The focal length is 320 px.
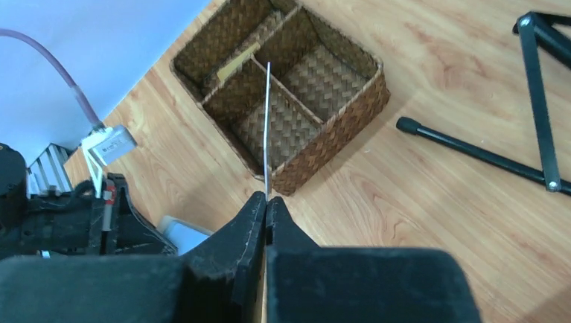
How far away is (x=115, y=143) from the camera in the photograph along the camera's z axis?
1.058 feet

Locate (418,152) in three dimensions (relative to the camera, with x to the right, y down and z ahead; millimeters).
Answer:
(156, -10, 377)

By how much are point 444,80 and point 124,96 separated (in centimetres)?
56.4

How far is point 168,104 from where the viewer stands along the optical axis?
0.558m

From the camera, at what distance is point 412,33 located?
1.387ft

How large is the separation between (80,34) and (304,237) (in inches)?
24.41

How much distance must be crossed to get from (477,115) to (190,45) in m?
0.395

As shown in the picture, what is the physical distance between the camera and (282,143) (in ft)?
1.472

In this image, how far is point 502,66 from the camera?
14.53 inches

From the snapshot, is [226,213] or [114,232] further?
[226,213]

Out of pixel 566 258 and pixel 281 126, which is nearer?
pixel 566 258

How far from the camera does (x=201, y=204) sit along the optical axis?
1.545ft

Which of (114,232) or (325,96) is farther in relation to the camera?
(325,96)

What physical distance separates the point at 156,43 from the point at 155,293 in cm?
68.3

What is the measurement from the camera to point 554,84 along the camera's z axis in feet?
1.130

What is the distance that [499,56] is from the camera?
0.374m

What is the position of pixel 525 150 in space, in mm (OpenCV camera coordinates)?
(252, -11, 336)

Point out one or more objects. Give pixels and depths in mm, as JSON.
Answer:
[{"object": "brown woven basket", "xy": [324, 144], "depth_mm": 371}, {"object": "black folded stand", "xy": [541, 97], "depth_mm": 296}]
